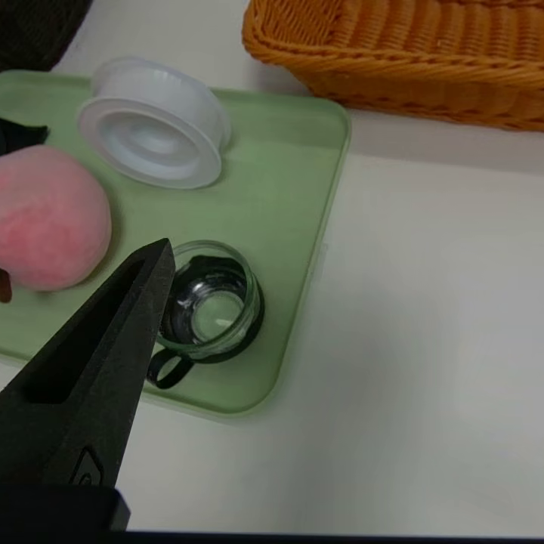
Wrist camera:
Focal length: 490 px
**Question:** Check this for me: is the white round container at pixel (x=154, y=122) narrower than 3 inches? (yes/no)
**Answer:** no

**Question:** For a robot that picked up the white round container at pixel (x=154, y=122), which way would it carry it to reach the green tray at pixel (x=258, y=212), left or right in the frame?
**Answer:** right

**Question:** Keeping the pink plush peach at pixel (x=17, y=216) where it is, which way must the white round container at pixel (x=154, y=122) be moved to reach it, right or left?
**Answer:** left

